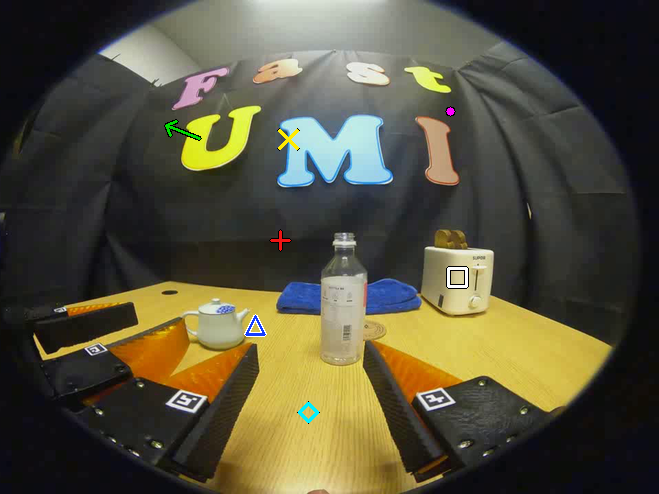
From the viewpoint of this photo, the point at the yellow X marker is 63.3 cm away.
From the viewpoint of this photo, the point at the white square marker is 40.8 cm away.
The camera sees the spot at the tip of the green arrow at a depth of 60.8 cm.
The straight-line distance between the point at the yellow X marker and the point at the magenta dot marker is 72.2 cm.
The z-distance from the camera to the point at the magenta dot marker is 65.5 cm.
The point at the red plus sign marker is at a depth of 63.4 cm.
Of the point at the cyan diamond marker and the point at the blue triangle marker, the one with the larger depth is the point at the blue triangle marker.
